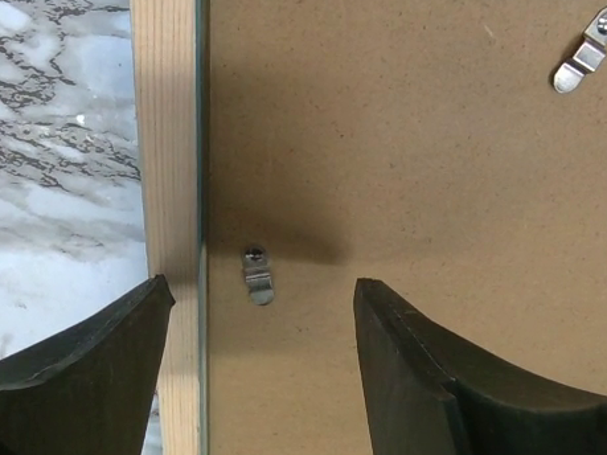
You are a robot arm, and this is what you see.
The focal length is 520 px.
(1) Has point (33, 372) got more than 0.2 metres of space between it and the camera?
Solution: No.
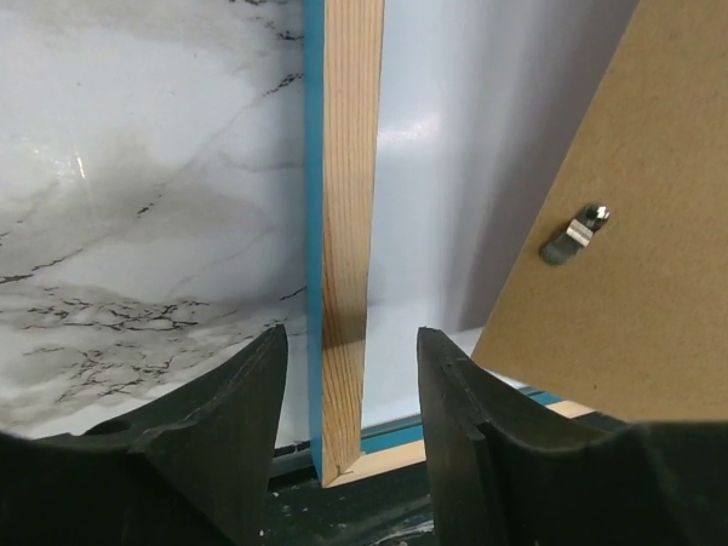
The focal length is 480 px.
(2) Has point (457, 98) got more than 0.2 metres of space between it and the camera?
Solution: No.
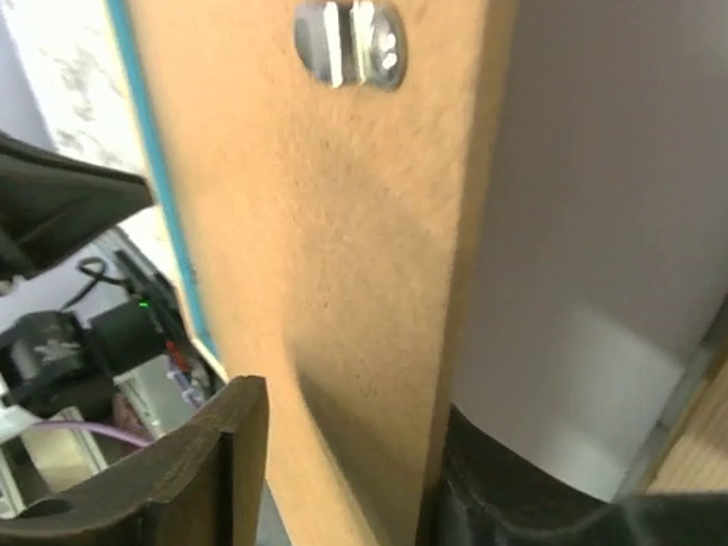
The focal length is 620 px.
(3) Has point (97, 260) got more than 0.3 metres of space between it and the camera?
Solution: Yes.
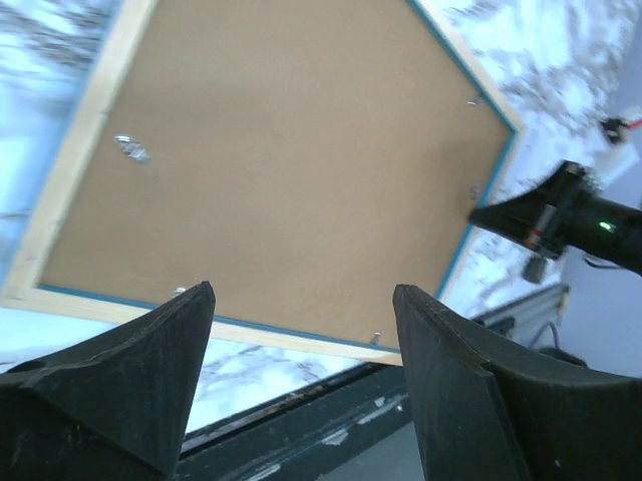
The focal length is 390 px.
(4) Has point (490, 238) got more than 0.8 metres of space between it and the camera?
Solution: No.
